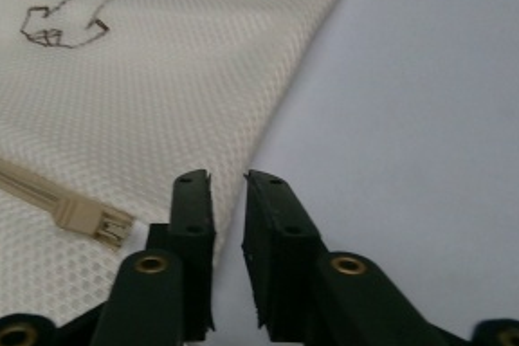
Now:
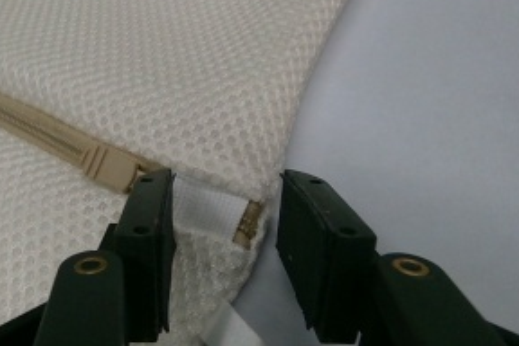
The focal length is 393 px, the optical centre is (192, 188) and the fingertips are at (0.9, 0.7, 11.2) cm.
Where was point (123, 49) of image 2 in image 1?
[103, 125]
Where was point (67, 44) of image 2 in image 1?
[57, 120]
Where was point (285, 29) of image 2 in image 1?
[235, 113]
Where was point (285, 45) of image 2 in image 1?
[235, 127]
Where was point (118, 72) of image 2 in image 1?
[97, 143]
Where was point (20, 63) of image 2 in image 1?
[19, 136]
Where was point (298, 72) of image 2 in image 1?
[247, 145]
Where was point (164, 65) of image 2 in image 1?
[136, 139]
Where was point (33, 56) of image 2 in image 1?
[28, 130]
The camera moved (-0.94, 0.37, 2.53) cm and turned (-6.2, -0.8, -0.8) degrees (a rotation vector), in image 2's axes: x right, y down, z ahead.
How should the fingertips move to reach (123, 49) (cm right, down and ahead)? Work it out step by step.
Match in image 1: (103, 125)
Lens distortion: small
Without the rotation = (103, 125) rotated by (6.2, 0.8, 0.8) degrees = (108, 79)
Disparity in y = 79 - 49 = 30 px
Pixels from centre = 79 - 188 = -109 px
Depth = (focal length * move down - pixels from centre * move ahead) / disparity = (393 * 0.37 - (-109) * 2.53) / 30 = (145.41 - (-275.77)) / 30 = 421.18 / 30 = 14.0 cm
Right of the camera = (x - centre x) * depth / focal length = (123 - 192) * 14.0 / 393 = -2.5 cm
Down from the camera = (y - centre y) * depth / focal length = (49 - 188) * 14.0 / 393 = -5.0 cm
From the fingertips = (right, down, depth) - fingertips = (-2.5, -5.0, 14.0) - (0.9, 0.7, 11.2) = (-3.4, -5.7, 2.8) cm
Would closing now pinch that exact spot? no
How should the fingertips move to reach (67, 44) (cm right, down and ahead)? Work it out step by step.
Match in image 1: (57, 120)
Lens distortion: small
Without the rotation = (57, 120) rotated by (6.2, 0.8, 0.8) degrees = (61, 74)
Disparity in y = 74 - 44 = 30 px
Pixels from centre = 74 - 188 = -114 px
Depth = (focal length * move down - pixels from centre * move ahead) / disparity = (393 * 0.37 - (-114) * 2.53) / 30 = (145.41 - (-288.42)) / 30 = 433.83 / 30 = 14.5 cm
Right of the camera = (x - centre x) * depth / focal length = (67 - 192) * 14.5 / 393 = -4.6 cm
Down from the camera = (y - centre y) * depth / focal length = (44 - 188) * 14.5 / 393 = -5.3 cm
From the fingertips = (right, down, depth) - fingertips = (-4.6, -5.3, 14.5) - (0.9, 0.7, 11.2) = (-5.5, -6.0, 3.3) cm
Would closing now pinch that exact spot? no
